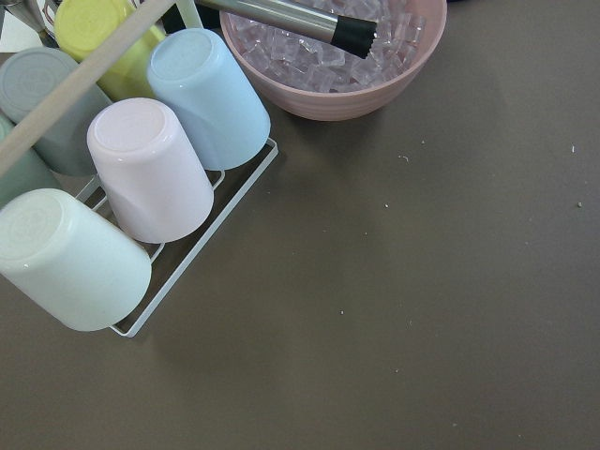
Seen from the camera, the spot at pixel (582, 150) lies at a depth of 43 centimetres.
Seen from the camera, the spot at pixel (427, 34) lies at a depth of 39 centimetres.
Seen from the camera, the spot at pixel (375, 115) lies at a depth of 46 centimetres.
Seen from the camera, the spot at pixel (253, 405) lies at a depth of 37 centimetres.
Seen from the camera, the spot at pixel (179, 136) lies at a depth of 28 centimetres.
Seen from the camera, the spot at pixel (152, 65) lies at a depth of 29 centimetres.
